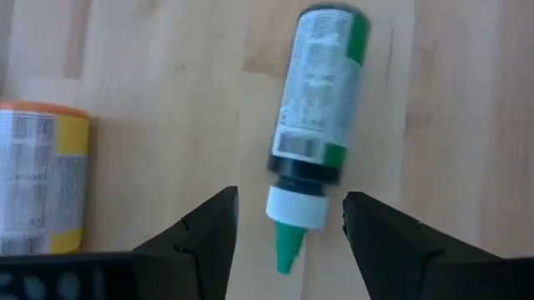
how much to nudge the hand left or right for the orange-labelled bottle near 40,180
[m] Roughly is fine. That's 0.12 m to the left.
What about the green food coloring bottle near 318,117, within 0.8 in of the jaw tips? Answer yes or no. no
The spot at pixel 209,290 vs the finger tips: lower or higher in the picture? In the picture, the spot at pixel 209,290 appears lower than the finger tips.
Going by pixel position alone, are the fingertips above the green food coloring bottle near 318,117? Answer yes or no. No.
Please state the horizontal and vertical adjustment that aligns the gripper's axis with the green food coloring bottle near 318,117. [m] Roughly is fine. You'd move 0.01 m to the right and 0.03 m up.
